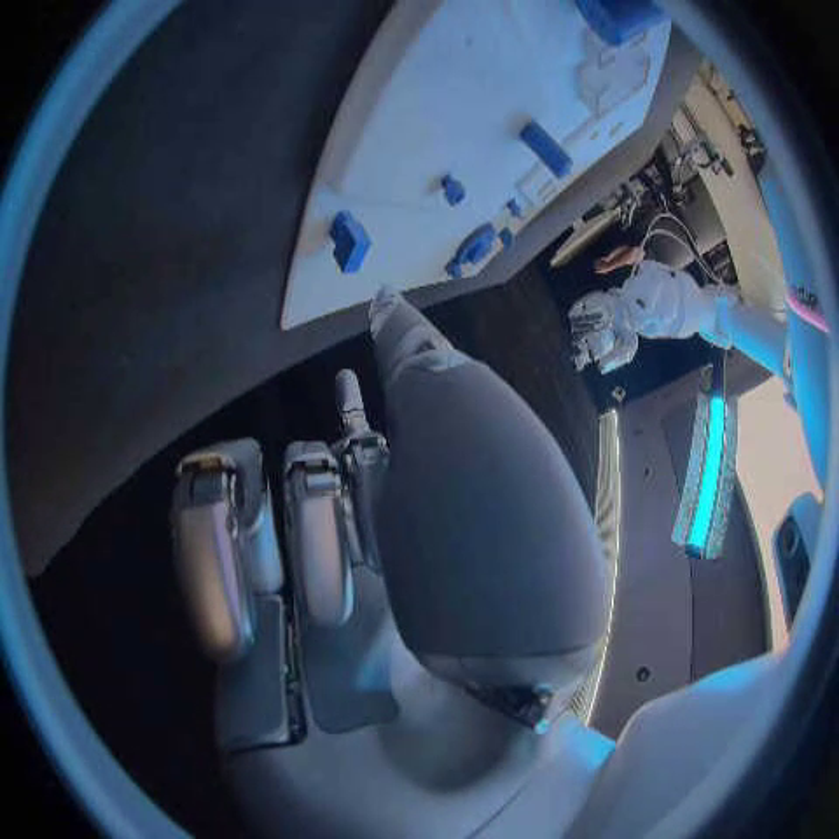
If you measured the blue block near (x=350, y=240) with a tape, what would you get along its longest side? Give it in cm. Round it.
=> About 3 cm
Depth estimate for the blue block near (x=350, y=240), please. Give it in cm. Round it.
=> About 11 cm
